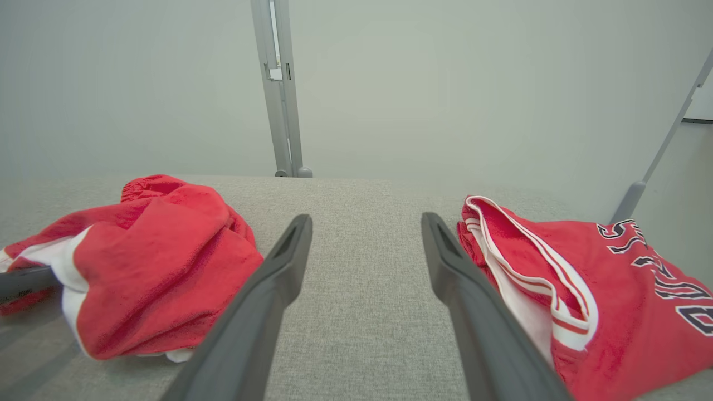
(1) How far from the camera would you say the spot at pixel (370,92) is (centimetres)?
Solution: Looks like 66.5 cm.
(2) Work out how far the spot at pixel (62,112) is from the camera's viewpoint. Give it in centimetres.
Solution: Close to 70.5 cm.
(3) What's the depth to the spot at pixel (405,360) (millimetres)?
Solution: Somewhere near 184 mm.
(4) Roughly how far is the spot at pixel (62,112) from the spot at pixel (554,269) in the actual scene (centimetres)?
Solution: Roughly 111.1 cm in a straight line.
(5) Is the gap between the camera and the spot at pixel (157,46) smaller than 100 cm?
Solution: yes
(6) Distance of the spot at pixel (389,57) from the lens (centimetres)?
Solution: That's 62.5 cm.
